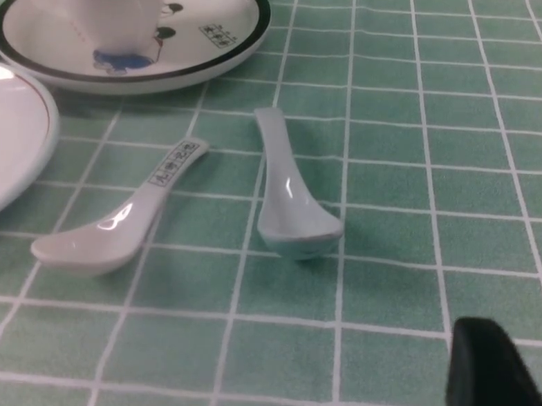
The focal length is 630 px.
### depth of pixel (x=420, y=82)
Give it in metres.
0.426

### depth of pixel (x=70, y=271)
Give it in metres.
0.283

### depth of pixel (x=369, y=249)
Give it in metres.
0.311

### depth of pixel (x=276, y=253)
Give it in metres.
0.307

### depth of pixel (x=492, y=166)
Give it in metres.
0.358

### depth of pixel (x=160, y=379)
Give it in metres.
0.261

